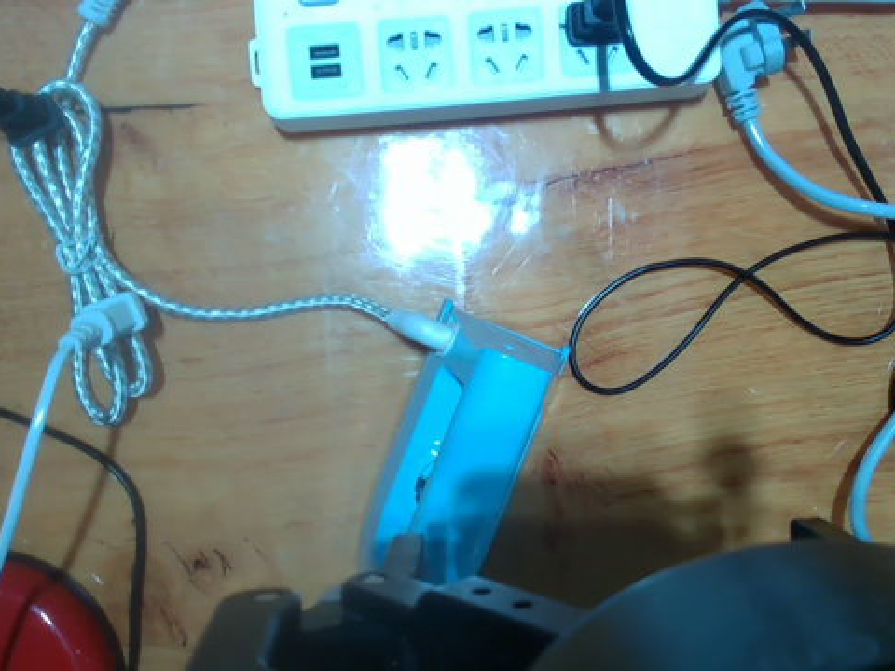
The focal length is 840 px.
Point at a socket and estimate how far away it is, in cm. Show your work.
Location: (413, 38)
Edge pixels: (381, 57), (452, 52)
Apparent size = √((452 - 381)² + (57 - 52)²) = 71 px
True size ≈ 3.3 cm
Distance from the camera = focal length · true size / apparent size = 840 · 3.3 / 71 = 39.0 cm
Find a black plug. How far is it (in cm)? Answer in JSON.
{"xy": [27, 114], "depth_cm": 38.7}
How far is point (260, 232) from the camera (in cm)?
42.6
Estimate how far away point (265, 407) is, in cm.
42.8
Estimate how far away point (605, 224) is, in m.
0.42
